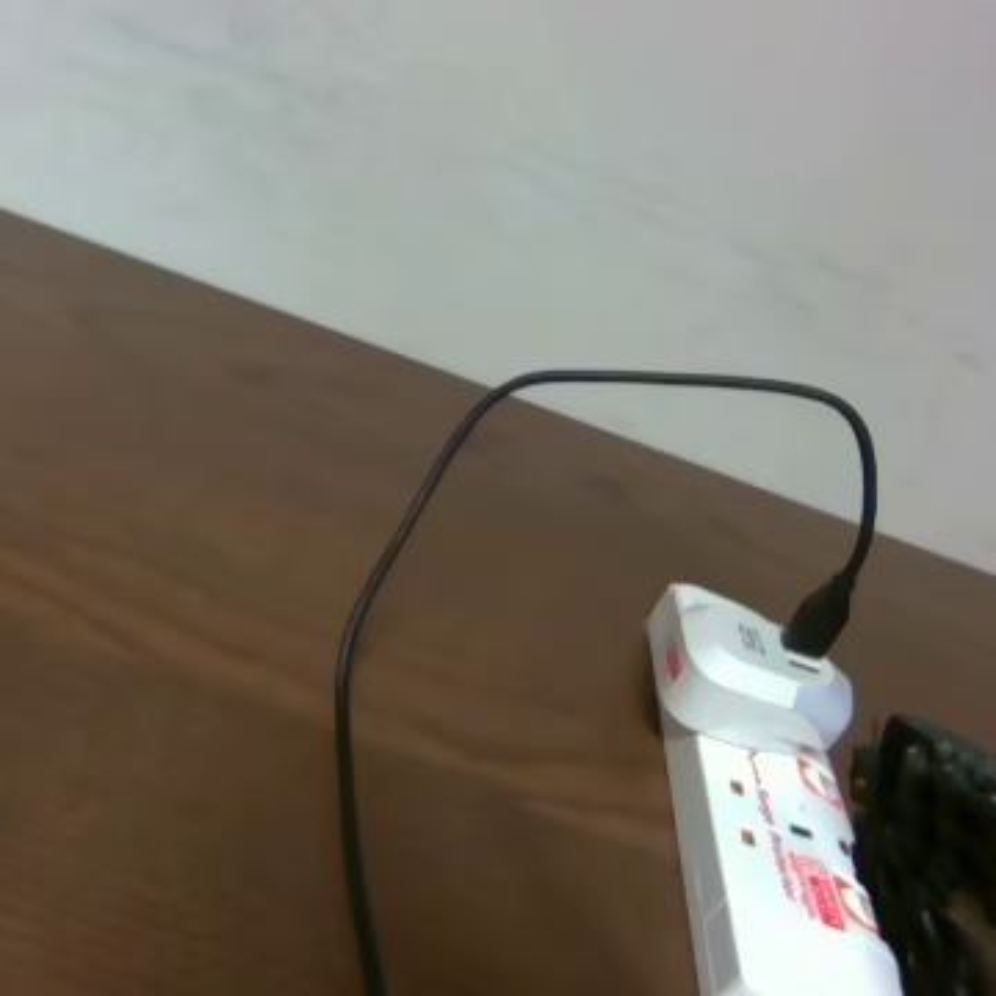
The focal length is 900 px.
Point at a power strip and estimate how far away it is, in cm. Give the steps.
Location: (751, 701)
Opposite edges: (672, 808), (833, 783)
Apparent size = √((833 - 672)² + (808 - 783)²) = 163 px
Real size ≈ 6.1 cm
Distance from the camera = focal length × real size / apparent size = 900 × 6.1 / 163 = 33.7 cm
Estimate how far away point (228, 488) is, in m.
0.42
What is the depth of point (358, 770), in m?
0.30
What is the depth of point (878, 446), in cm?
59.9
